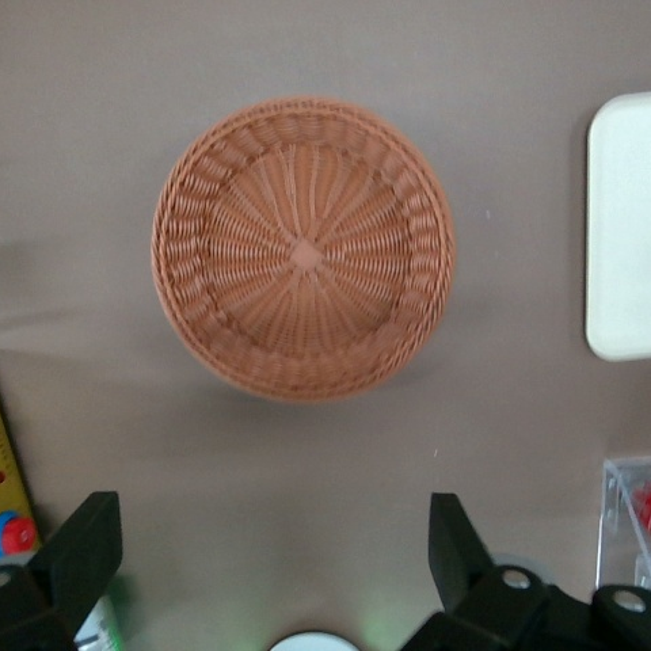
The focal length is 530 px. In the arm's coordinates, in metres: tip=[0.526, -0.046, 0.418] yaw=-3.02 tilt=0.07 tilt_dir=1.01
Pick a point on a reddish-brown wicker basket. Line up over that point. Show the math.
Reddish-brown wicker basket: at (304, 231)
Where the gripper would land: (320, 299)
Error right in the picture ≈ -0.015 m
Error up in the picture ≈ 0.071 m
Picture right, in the arm's axes = (cos(yaw), sin(yaw)) = (cos(-3.02), sin(-3.02)) = (-0.993, -0.121)
Picture up, in the arm's axes = (-sin(yaw), cos(yaw)) = (0.121, -0.993)
Move = error right × picture right + error up × picture up = -0.015 × (-0.993, -0.121) + 0.071 × (0.121, -0.993) = (0.023, -0.069) m
New position = tip + move = (0.526, -0.046) + (0.023, -0.069) = (0.549, -0.115) m
Distance to move = √(0.023² + (-0.069)²) = 0.073 m
Lined up already (within 0.02 m)? 0.073 ≥ 0.02, so no
